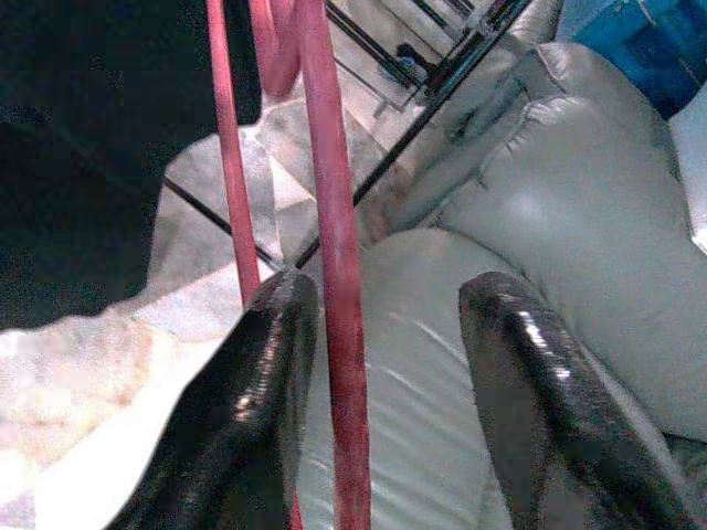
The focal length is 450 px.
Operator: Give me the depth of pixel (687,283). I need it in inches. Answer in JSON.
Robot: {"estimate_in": 20.6}
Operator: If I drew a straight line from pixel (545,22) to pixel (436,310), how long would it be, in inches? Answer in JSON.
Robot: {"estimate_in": 27.8}
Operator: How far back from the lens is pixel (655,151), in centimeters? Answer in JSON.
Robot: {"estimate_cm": 59.9}
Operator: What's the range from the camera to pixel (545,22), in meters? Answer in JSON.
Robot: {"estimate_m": 0.864}
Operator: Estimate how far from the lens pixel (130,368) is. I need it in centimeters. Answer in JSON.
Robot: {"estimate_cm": 71.2}
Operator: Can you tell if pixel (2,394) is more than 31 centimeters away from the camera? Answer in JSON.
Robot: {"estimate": true}
